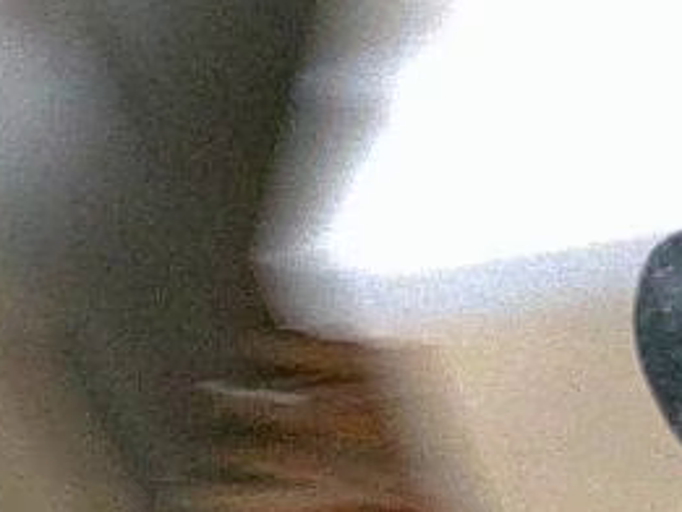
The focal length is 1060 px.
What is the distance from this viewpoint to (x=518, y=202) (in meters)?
0.375

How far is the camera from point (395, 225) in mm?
391

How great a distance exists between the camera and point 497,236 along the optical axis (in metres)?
0.364

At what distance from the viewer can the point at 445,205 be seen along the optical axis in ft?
1.278

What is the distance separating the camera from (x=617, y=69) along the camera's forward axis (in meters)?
0.416

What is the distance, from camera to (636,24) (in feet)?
1.439

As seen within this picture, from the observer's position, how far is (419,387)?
403mm

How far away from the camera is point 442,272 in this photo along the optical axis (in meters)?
0.366

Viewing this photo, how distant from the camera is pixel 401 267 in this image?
0.370m
